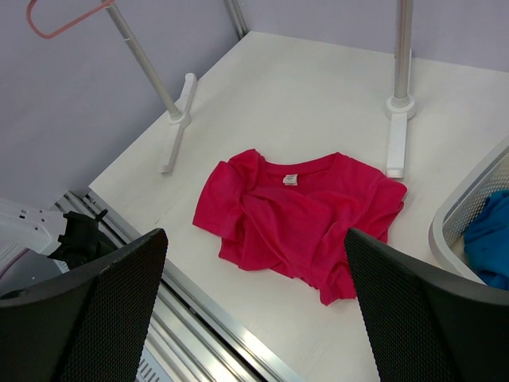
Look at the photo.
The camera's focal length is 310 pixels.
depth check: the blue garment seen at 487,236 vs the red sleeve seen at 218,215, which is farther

the red sleeve

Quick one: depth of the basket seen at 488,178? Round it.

14 inches

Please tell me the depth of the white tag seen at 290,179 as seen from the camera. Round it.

24 inches

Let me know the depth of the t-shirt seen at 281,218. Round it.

21 inches

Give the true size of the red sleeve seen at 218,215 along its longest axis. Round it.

5 inches

